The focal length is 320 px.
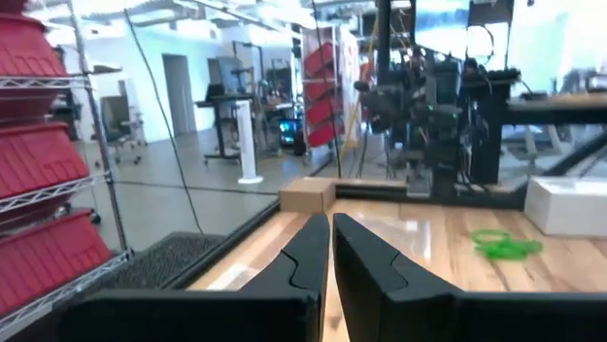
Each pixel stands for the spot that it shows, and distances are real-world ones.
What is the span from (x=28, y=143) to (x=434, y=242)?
1196mm

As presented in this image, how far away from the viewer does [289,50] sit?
4.482m

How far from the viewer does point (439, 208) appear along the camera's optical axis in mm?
695

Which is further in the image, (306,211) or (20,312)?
(20,312)

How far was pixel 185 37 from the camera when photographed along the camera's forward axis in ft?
14.829

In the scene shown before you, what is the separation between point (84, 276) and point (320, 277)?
1330 millimetres

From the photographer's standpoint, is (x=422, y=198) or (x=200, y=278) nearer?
(x=200, y=278)

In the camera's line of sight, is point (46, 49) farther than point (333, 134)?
No

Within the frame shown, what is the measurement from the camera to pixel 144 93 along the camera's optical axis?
471.2cm

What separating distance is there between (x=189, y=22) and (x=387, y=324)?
5.178 m

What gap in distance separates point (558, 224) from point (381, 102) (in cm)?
37.5

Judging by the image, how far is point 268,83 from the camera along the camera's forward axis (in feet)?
14.958

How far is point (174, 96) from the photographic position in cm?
467.3

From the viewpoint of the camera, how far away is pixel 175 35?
452.0 centimetres

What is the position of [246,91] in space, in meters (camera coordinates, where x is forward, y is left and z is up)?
(4.194, 0.763, 1.051)

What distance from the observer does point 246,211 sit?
2749 mm

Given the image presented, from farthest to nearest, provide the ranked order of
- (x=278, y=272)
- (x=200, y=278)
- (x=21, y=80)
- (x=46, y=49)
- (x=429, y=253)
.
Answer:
(x=46, y=49) > (x=21, y=80) > (x=429, y=253) > (x=200, y=278) > (x=278, y=272)

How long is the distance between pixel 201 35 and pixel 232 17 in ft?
1.704

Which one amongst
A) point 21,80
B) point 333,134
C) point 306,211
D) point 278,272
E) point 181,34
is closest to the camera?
point 278,272

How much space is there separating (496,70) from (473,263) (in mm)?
739

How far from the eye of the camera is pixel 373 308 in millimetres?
68

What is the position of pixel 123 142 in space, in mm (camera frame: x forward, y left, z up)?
(4753, 2727, 433)

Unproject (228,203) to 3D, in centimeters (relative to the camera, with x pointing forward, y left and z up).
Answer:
(297.4, 70.7, -30.9)
